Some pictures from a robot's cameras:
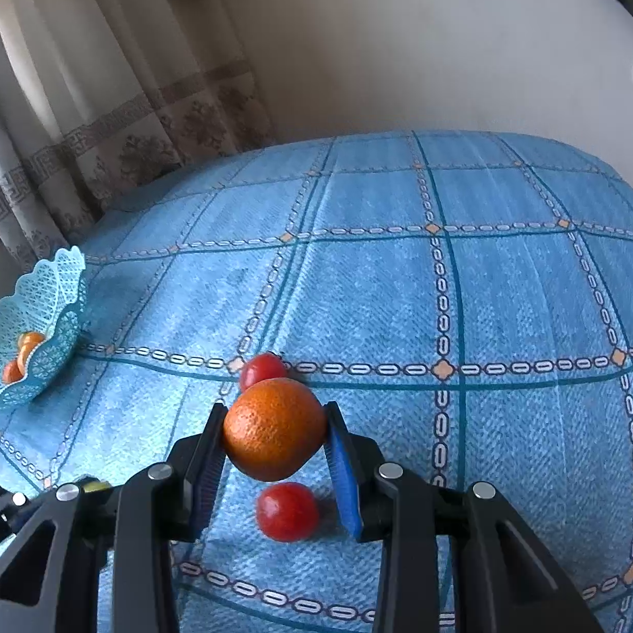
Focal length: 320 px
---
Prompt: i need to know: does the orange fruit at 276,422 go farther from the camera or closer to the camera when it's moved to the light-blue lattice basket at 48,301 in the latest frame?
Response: Farther.

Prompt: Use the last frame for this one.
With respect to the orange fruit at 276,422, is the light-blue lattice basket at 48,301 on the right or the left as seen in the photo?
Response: Left.

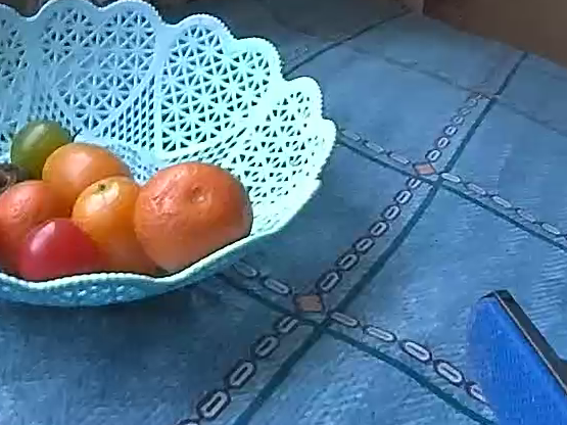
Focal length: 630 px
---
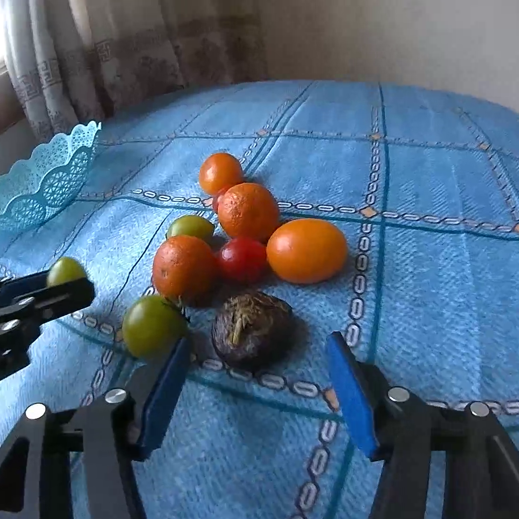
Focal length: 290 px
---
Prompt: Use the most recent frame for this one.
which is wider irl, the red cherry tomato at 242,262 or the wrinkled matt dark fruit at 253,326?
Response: The wrinkled matt dark fruit.

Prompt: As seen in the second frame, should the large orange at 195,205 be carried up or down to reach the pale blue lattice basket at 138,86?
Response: Up.

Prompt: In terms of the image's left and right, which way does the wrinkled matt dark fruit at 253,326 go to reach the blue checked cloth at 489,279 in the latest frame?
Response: Right.

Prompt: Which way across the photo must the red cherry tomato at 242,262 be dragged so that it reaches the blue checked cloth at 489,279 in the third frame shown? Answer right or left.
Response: Right.

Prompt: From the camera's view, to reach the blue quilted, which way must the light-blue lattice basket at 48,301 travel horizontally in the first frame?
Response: Right.

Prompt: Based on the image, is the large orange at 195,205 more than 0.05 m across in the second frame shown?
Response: No.

